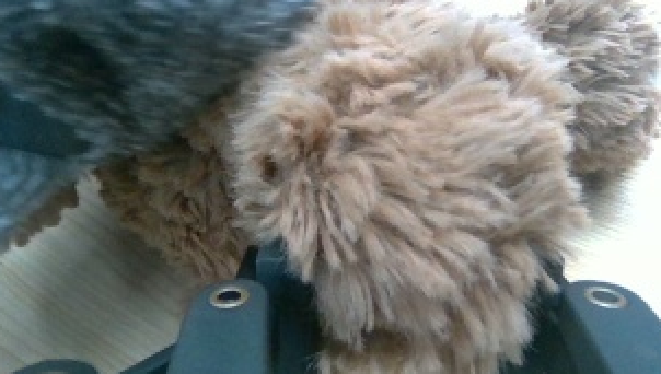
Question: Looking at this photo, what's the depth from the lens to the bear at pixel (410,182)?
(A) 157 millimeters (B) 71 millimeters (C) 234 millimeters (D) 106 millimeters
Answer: B

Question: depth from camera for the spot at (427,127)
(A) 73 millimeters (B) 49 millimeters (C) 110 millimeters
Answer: A

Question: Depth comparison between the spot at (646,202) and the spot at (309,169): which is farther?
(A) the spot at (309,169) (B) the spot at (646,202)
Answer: B

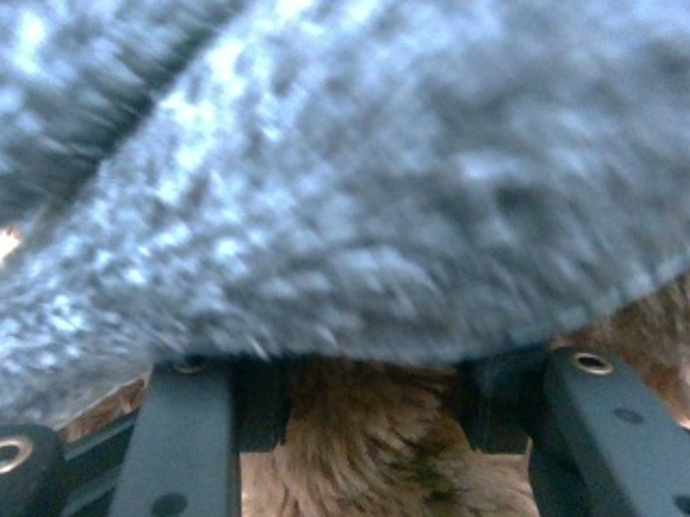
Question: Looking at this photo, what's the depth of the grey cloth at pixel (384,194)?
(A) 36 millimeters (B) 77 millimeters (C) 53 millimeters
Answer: B

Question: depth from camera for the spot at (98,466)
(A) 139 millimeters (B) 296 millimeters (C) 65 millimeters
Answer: C

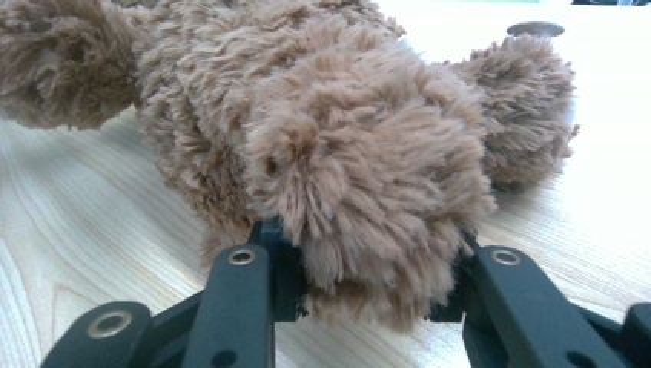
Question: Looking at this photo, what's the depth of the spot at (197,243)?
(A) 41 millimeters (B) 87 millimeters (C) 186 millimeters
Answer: C

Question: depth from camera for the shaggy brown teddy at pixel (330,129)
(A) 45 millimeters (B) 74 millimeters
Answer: B

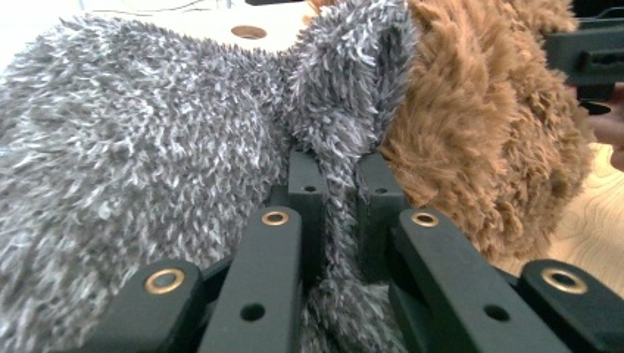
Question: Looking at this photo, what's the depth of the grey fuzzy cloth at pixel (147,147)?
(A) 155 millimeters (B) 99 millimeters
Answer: B

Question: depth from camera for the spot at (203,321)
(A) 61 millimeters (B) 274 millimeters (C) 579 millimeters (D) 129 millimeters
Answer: A

